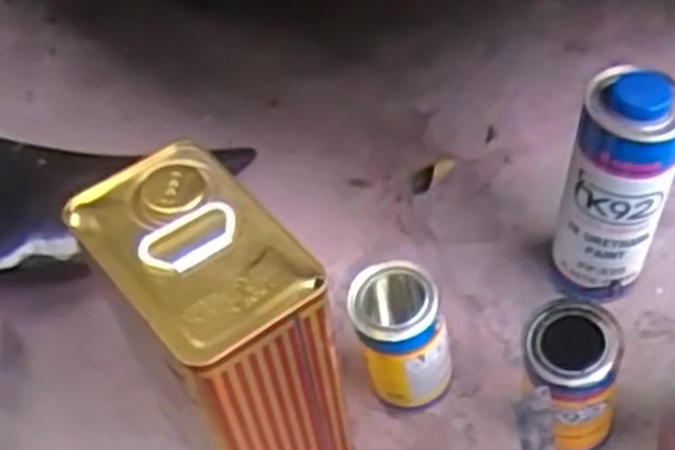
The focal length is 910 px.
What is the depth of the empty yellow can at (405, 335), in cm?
74.4
